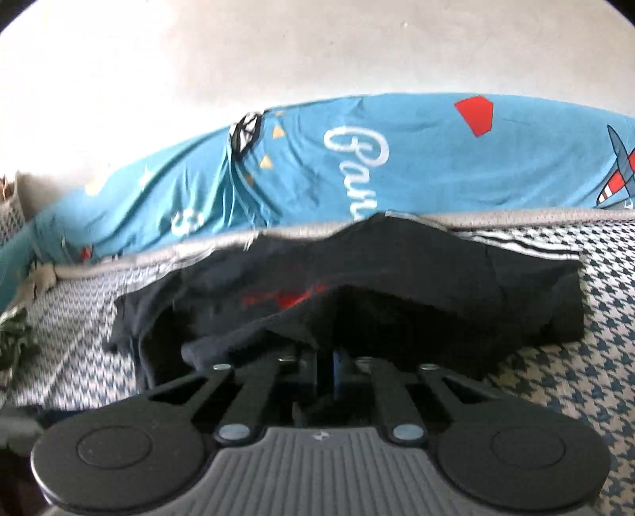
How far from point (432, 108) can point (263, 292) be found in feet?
1.022

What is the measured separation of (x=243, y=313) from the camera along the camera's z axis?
0.928ft

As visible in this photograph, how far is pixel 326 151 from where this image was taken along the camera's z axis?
35.8cm

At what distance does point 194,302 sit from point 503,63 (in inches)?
22.36

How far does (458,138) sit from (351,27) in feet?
0.775

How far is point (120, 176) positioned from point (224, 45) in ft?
0.968

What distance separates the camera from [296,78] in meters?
0.384

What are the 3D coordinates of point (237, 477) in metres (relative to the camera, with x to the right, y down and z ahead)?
(-0.015, 0.036, 0.042)

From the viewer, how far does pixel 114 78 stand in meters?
0.376

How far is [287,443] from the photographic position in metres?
0.053

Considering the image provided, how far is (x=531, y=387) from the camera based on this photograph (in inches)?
6.72

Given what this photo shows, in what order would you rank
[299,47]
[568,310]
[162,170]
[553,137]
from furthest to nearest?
[162,170], [299,47], [553,137], [568,310]

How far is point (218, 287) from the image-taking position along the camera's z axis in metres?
0.325

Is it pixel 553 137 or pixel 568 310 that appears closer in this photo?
pixel 568 310

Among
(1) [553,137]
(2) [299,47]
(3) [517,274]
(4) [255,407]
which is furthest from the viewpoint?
(2) [299,47]

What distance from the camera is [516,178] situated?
32.3 cm

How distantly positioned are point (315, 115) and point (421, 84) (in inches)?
7.03

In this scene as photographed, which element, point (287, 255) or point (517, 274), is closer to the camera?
point (517, 274)

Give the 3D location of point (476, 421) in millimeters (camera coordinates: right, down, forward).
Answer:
(35, 33, 55)

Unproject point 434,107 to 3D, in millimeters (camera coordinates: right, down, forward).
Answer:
(147, -218, 320)

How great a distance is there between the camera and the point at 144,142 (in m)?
0.457

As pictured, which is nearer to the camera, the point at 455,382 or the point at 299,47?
the point at 455,382

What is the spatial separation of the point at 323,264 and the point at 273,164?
0.540 feet
